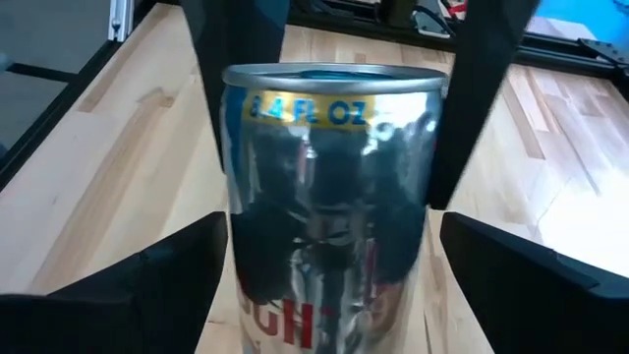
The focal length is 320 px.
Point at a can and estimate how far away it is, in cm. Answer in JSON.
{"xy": [328, 131], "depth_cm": 5.4}
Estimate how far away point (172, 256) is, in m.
0.07
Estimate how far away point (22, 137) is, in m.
0.30
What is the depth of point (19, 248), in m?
0.24
